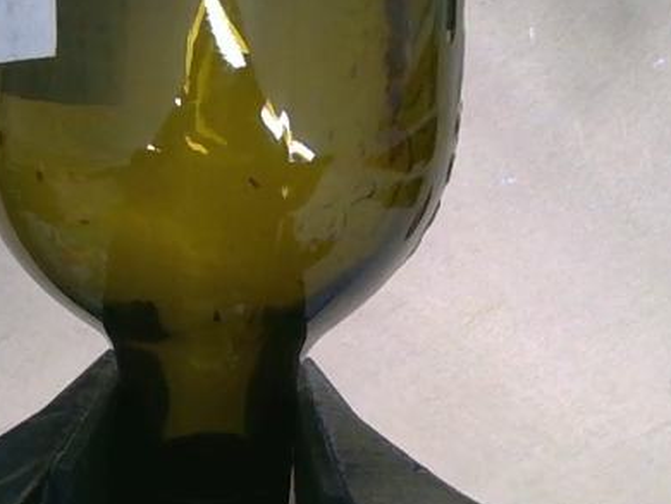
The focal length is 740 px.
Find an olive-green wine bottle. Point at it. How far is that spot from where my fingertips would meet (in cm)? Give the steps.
Where the fingertips would meet: pixel (213, 367), depth ≈ 14.8 cm
Olive-green wine bottle: pixel (212, 155), depth ≈ 9.0 cm
Forward = object depth - fingertip depth = 9.0 - 14.8 = -5.8 cm
Right of the fingertips ≈ 0.3 cm
Down from the fingertips ≈ -3.5 cm
Total distance = √(forward² + right² + down²) = √((-5.8)² + 0.3² + (-3.5)²) = 6.8 cm
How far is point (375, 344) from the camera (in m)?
0.254
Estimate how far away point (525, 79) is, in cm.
22.5
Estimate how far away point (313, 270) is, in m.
0.101
